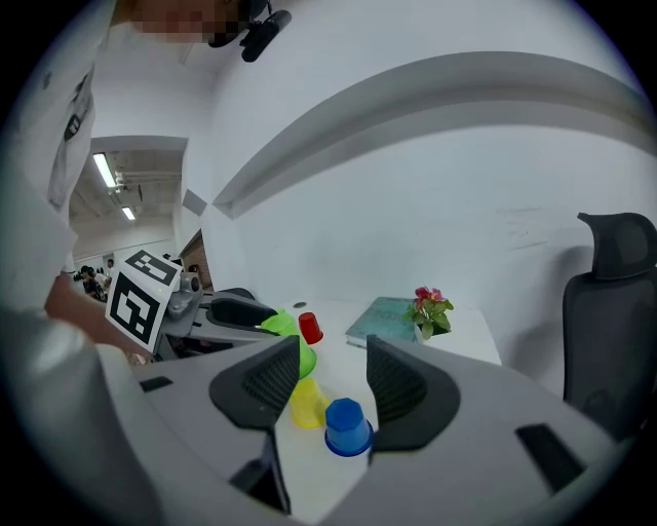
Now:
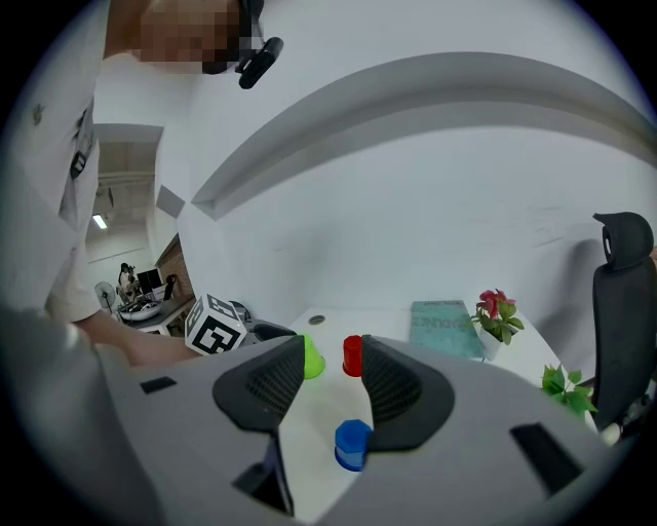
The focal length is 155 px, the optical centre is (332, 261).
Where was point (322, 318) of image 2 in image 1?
[304, 304]
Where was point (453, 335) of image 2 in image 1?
[393, 326]
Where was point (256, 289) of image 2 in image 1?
[261, 279]
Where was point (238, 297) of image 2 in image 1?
[248, 285]
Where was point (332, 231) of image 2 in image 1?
[315, 233]
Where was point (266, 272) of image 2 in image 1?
[269, 265]
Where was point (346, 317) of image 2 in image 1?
[322, 305]
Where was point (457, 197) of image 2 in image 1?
[416, 203]
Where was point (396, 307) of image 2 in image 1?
[365, 301]
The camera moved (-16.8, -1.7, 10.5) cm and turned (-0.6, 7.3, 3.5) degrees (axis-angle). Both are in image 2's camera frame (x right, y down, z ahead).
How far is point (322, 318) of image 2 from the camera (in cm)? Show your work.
In image 1: (304, 304)
Lens distortion: small
Without the rotation = (304, 304) rotated by (0.6, -7.3, -3.5) degrees = (286, 306)
Disparity in x = 286 − 322 = -36 px
Pixels from centre = 286 − 332 = -46 px
Depth = (focal length × move right − pixels from centre × move ahead) ÷ disparity = (155 × (-16.8) − (-46) × 10.5) ÷ (-36) = (-2604 − (-483)) ÷ (-36) = -2121 ÷ (-36) = 58.9 cm
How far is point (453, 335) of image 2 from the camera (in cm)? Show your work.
In image 1: (393, 326)
Lens distortion: too large to triangulate
Depth ≈ 29.7 cm
